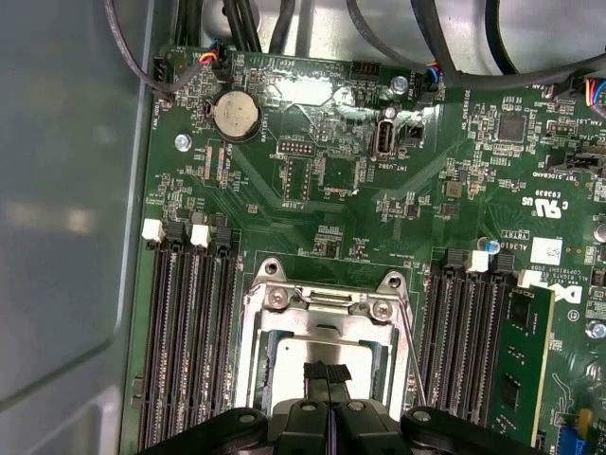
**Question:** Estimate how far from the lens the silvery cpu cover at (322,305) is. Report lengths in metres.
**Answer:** 0.16 m

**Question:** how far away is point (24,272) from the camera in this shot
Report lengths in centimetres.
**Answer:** 11 cm

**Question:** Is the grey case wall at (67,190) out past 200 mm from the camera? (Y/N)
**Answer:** N

